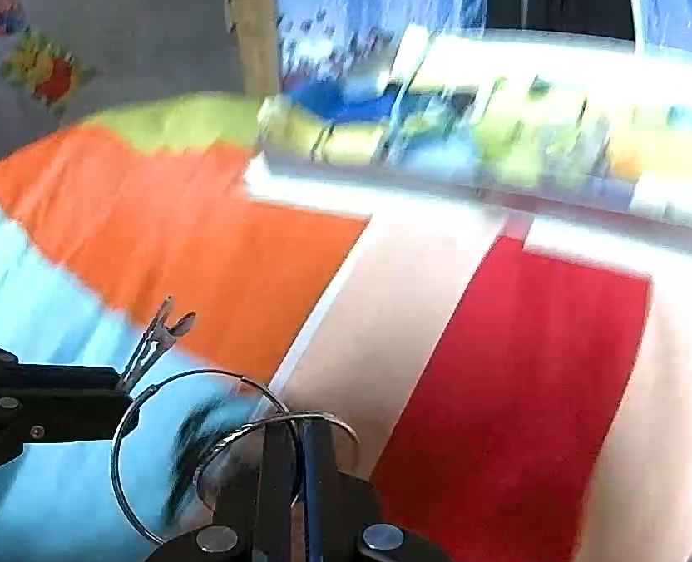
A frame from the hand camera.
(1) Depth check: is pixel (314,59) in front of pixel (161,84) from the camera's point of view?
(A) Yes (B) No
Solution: (A)
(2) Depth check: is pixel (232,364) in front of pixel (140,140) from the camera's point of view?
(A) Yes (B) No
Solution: (A)
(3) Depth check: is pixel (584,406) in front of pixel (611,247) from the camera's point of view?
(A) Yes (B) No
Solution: (A)
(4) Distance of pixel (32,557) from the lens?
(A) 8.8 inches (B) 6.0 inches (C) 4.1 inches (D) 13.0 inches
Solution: (A)
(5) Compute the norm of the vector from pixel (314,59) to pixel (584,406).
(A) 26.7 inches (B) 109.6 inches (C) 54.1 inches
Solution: (C)
